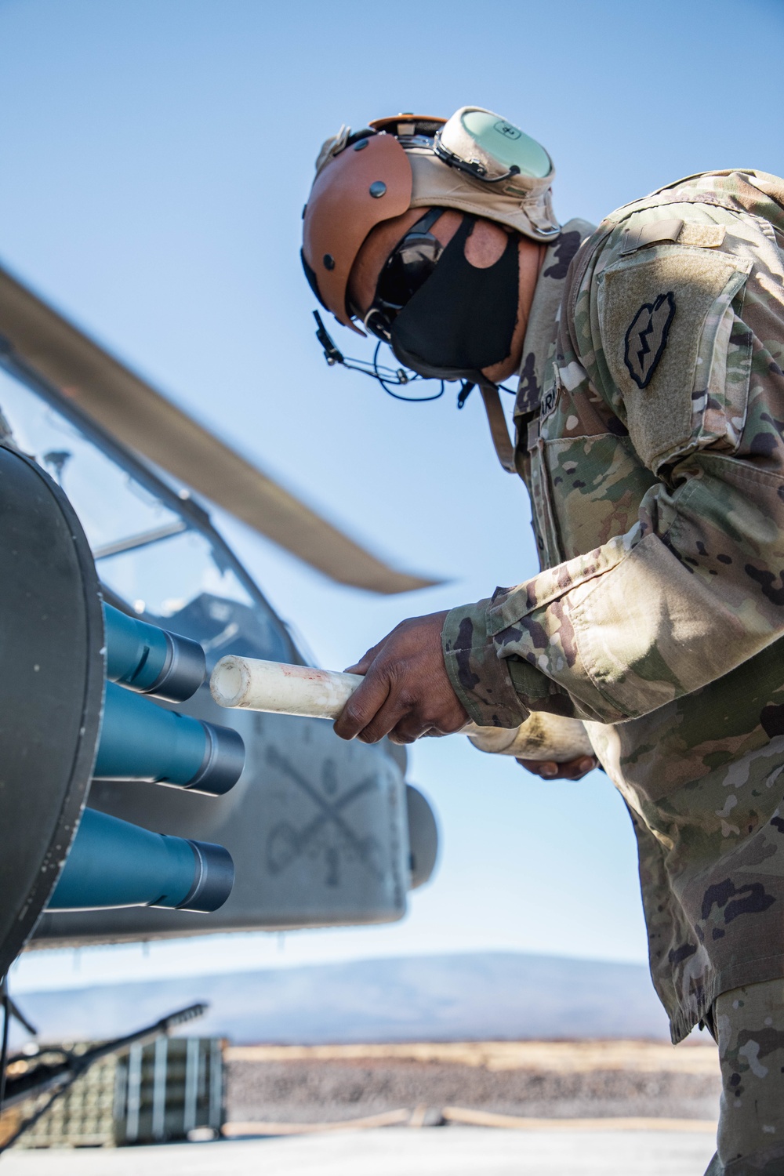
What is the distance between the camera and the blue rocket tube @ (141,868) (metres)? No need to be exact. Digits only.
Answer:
1.5
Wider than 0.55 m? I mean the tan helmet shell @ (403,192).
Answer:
No
